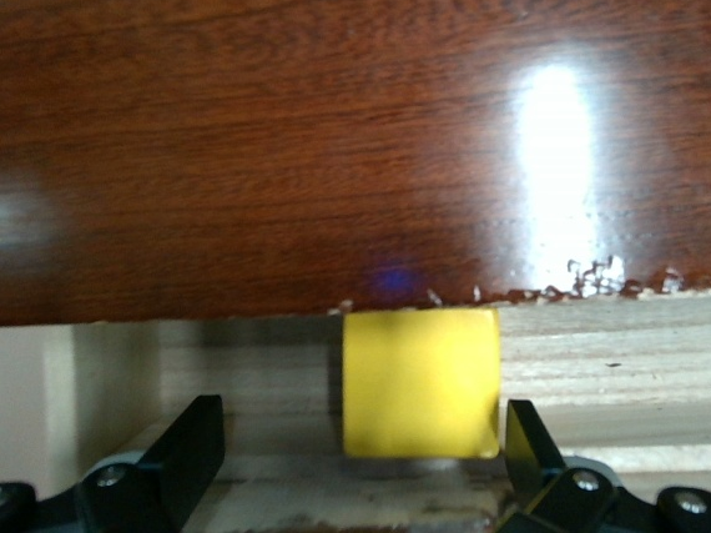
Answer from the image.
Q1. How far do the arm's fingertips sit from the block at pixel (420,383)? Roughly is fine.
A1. 2 cm

